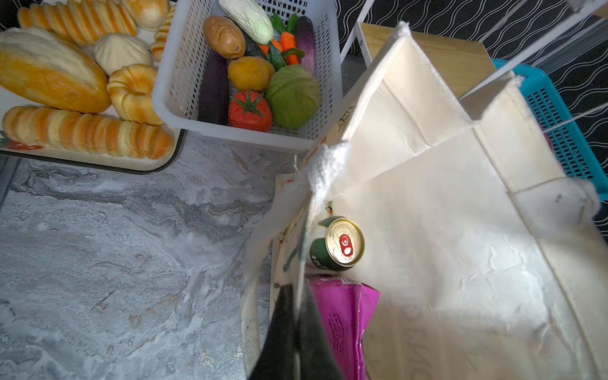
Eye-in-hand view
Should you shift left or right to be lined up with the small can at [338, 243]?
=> Easy: right.
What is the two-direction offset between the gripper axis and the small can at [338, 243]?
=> Move the gripper 5.2 cm to the right and 9.7 cm down.
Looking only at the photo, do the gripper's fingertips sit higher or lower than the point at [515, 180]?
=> The gripper's fingertips are lower in the photo.
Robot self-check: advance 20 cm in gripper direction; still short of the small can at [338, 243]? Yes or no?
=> no
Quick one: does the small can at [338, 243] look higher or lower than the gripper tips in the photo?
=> In the photo, the small can at [338, 243] appears higher than the gripper tips.
